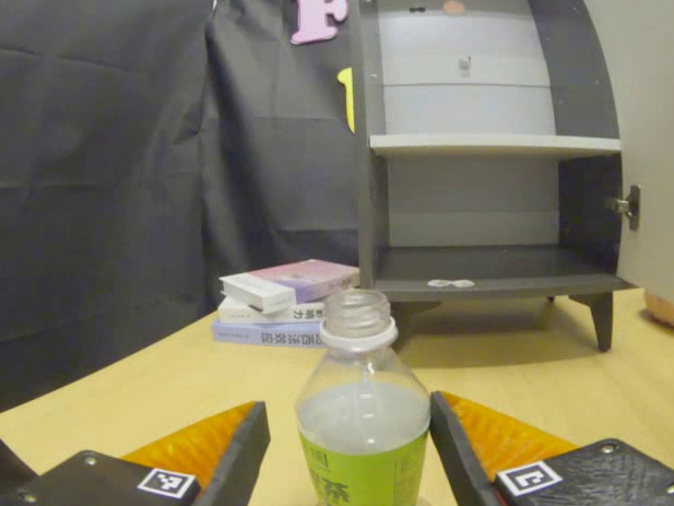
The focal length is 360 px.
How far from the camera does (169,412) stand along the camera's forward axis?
36.8cm

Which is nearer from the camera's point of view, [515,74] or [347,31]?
[515,74]

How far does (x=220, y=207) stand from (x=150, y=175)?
280 mm

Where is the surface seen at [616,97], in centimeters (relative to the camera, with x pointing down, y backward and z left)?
(-22.9, -31.9, -38.9)

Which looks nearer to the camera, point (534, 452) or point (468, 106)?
point (534, 452)

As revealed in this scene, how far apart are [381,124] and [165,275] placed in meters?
0.85

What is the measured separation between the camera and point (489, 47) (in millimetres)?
597

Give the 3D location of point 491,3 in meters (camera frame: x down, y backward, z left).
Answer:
(-0.660, -0.564, -0.372)

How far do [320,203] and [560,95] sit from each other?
0.77m

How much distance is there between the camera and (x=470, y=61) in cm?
61.6

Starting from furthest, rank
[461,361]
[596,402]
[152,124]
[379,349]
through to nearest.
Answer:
1. [152,124]
2. [461,361]
3. [596,402]
4. [379,349]

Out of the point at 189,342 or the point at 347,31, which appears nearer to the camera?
the point at 189,342

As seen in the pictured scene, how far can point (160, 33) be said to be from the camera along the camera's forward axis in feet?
3.03

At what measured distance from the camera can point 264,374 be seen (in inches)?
19.44

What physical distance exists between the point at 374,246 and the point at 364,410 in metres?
0.36

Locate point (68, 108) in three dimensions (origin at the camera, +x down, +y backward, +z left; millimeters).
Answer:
(-426, -674, 755)

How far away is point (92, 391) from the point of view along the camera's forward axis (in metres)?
0.38

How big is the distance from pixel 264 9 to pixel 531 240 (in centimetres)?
141.5

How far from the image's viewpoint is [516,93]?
61.1 centimetres

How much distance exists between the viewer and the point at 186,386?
1.444ft

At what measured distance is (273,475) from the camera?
0.28 m

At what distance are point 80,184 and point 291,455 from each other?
35.71 inches

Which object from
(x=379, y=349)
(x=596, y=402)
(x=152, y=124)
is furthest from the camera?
(x=152, y=124)
